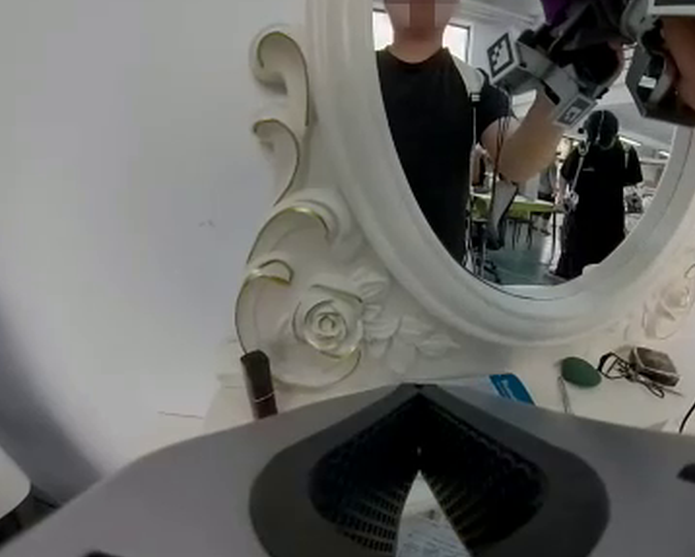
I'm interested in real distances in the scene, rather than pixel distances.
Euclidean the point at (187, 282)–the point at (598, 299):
45.6 cm
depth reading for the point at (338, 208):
22.1 cm
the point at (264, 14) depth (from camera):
17.7 cm
